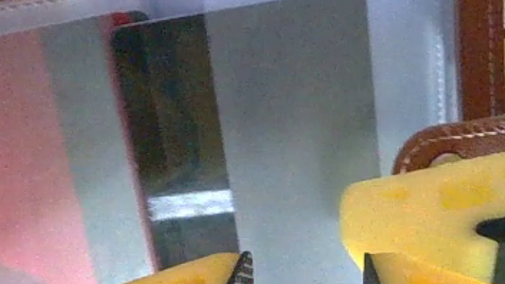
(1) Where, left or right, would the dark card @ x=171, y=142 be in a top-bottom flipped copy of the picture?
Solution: Left
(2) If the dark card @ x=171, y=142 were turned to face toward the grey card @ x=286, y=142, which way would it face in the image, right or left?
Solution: Right
